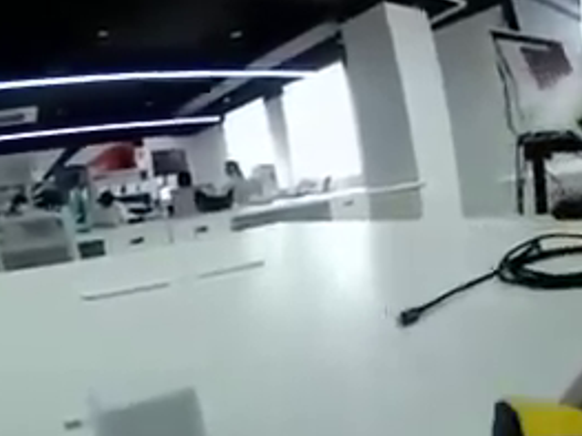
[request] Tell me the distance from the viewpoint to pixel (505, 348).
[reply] Relative to the camera, pixel (505, 348) sits at a depth of 10.6 in.
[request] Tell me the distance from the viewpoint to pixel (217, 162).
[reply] Relative to the camera, pixel (217, 162) sits at a depth of 252.3 in.
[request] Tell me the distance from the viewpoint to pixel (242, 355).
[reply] Relative to the camera, pixel (242, 355) sits at a depth of 13.4 in.
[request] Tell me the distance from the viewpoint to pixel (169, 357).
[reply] Relative to the camera, pixel (169, 357) sits at a depth of 13.7 in.
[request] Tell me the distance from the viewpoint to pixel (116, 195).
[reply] Relative to the camera, pixel (116, 195) sits at a depth of 239.6 in.
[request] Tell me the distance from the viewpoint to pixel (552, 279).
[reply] Relative to the camera, pixel (552, 279) sits at a depth of 14.4 in.
